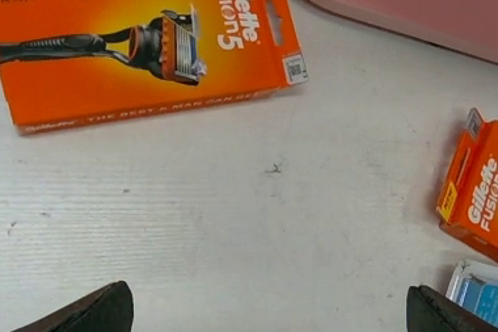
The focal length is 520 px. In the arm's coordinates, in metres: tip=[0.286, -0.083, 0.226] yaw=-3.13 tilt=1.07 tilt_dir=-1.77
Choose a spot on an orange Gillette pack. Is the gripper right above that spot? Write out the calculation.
Orange Gillette pack: pixel (102, 41)
Spot straight below the gripper: (175, 303)
Offset right in the image ≈ -0.055 m
Offset up in the image ≈ 0.161 m
Image right, in the arm's axes = (cos(yaw), sin(yaw)) = (cos(-3.13), sin(-3.13)) = (-1.000, -0.012)
Image up, in the arm's axes = (-sin(yaw), cos(yaw)) = (0.012, -1.000)
Move = offset right · image right + offset up · image up = -0.055 · (-1.000, -0.012) + 0.161 · (0.012, -1.000) = (0.057, -0.160) m
Target = tip + move = (0.286, -0.083) + (0.057, -0.160) = (0.343, -0.243) m
Length of the move = √(0.057² + (-0.160)²) = 0.170 m
Lined up (within 0.02 m)? 0.170 ≥ 0.02, so no
